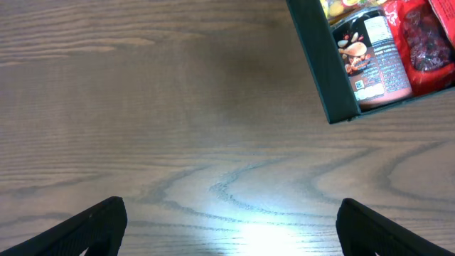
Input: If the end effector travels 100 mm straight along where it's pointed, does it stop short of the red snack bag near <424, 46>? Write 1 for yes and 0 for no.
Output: 1
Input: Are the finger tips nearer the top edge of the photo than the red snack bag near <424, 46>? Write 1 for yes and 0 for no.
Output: 0.
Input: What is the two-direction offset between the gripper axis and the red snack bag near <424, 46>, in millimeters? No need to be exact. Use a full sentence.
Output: The sideways and vertical offset from the gripper's axis to the red snack bag near <424, 46> is 214 mm right and 42 mm up.
